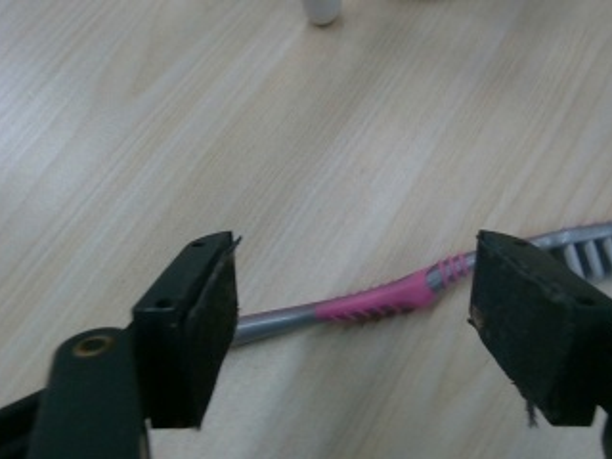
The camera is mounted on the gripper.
[request] Estimate the camera's range to the surface at (x=293, y=134). Give it in millimeters. Tell me briefly.
[reply] Around 169 millimeters.
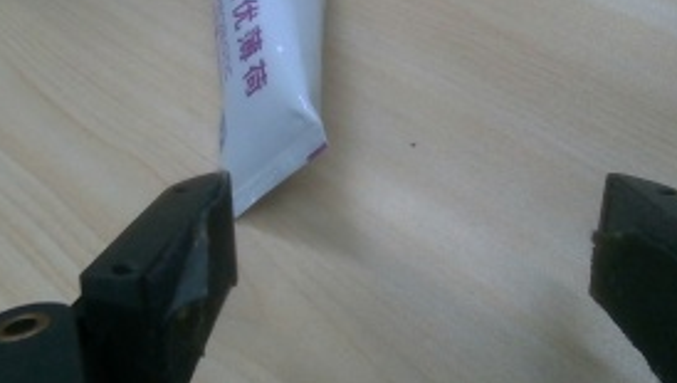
[request] Estimate the camera's range to the surface at (x=265, y=8). Give it in millimeters. Tell me briefly.
[reply] Around 136 millimeters.
